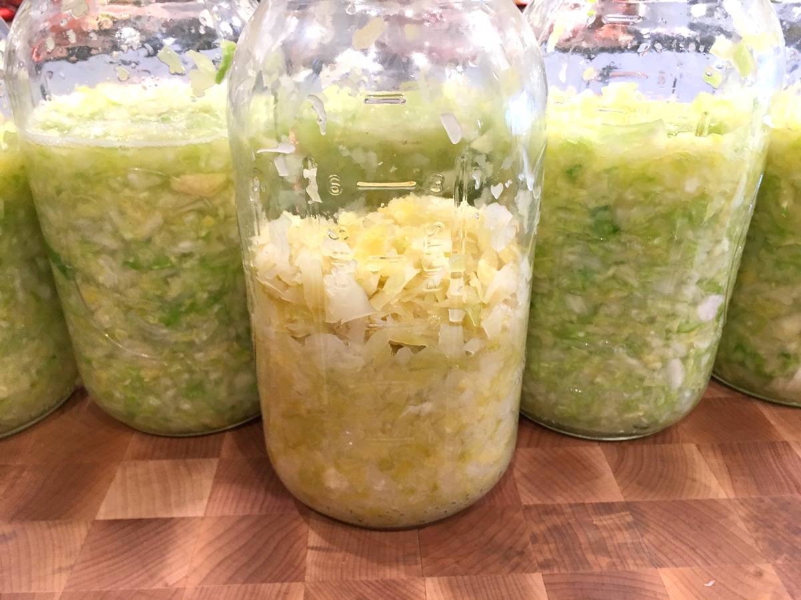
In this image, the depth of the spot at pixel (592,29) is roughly 0.464 m.
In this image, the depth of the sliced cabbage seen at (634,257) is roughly 0.478 m.
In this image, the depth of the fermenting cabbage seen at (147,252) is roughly 0.477 m.
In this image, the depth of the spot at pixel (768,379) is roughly 0.554 m.
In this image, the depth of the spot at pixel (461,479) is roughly 0.456 m.
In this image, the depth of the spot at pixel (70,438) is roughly 0.532 m.
